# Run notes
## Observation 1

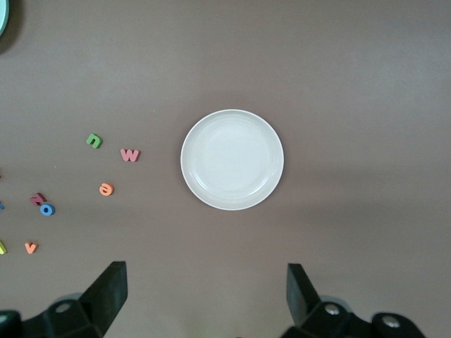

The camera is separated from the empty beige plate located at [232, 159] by 547 mm.
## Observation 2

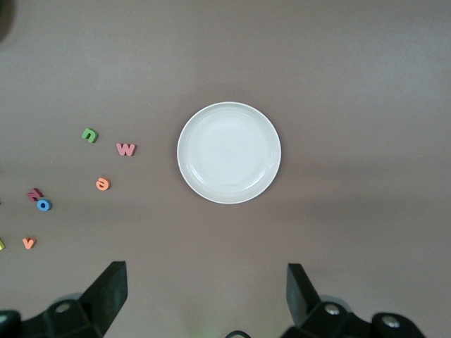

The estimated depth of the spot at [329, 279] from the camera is 609 mm.
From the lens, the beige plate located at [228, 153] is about 543 mm away.
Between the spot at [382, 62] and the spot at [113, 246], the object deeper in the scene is the spot at [113, 246].
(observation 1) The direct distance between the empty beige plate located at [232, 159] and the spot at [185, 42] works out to 240 mm.
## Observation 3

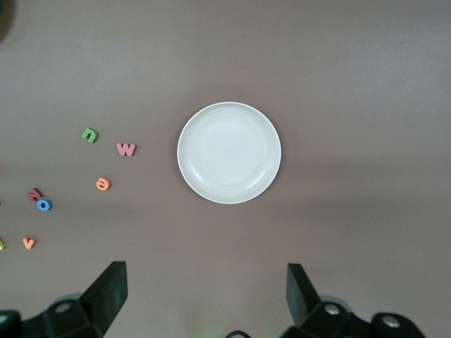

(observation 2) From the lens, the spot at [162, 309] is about 637 mm away.
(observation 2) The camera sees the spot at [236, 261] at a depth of 604 mm.
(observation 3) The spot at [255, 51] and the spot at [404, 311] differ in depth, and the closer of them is the spot at [255, 51].
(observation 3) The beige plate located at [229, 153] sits 543 mm from the camera.
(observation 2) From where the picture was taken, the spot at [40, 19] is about 497 mm away.
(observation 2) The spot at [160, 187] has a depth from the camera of 567 mm.
